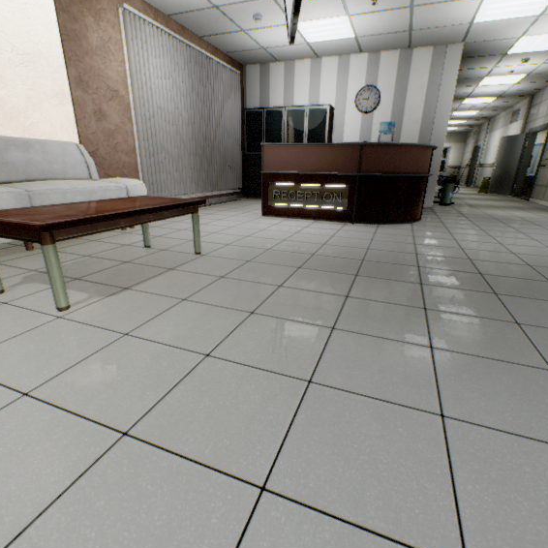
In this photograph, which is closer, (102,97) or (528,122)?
(102,97)

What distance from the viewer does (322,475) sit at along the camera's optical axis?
0.89 metres

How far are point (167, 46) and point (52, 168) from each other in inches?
130

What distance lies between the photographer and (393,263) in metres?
2.96

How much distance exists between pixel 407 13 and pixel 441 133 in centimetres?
263

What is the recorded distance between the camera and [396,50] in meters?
6.96

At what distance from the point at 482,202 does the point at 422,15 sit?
5431 millimetres

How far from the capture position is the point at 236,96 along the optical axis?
7809 mm

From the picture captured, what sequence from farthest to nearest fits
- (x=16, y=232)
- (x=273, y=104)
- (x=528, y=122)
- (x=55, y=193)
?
(x=528, y=122) > (x=273, y=104) > (x=55, y=193) > (x=16, y=232)

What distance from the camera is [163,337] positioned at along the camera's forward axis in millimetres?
1608

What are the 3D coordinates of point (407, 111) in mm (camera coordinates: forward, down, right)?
(7208, -3698, 3043)

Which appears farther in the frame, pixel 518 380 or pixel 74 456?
pixel 518 380

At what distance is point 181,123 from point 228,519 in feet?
21.6

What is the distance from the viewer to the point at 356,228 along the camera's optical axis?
4730 millimetres

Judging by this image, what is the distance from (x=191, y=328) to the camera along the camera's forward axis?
5.58 ft

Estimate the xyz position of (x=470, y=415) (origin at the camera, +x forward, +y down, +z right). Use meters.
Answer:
(1.13, 0.52, 0.72)

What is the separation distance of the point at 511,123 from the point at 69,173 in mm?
15433

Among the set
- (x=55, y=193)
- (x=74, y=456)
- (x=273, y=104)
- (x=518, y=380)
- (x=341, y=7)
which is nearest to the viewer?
(x=74, y=456)

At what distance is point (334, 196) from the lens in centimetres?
499

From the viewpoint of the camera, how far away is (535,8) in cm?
508

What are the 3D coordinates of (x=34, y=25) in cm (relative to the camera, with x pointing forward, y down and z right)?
(369, -289, -280)

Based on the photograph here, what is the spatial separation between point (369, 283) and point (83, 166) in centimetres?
400
